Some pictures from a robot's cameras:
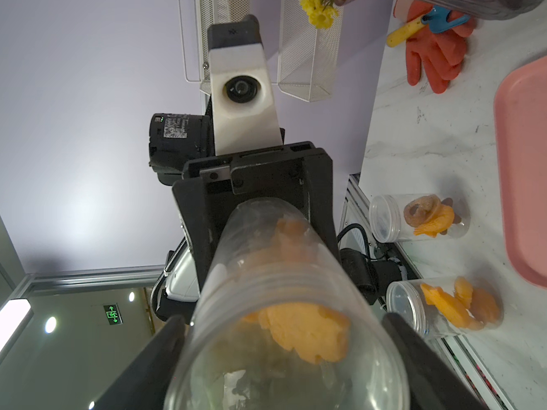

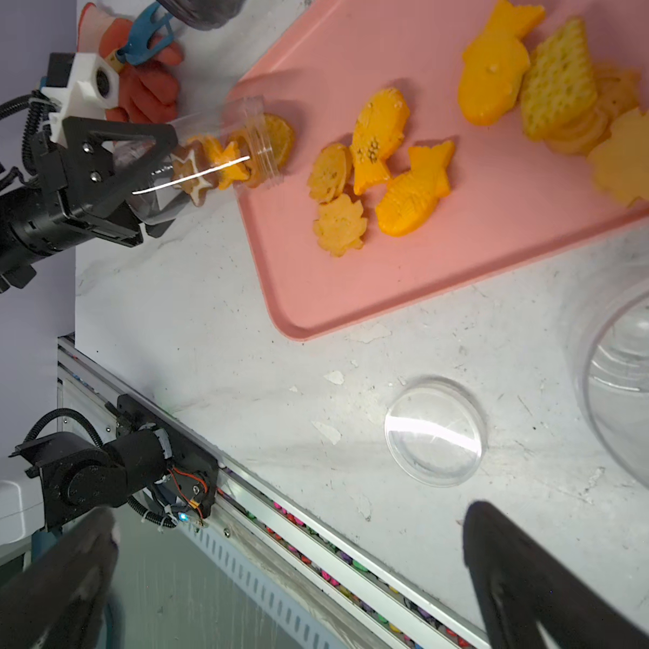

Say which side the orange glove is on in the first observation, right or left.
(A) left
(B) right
B

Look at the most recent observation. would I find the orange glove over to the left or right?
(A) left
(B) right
A

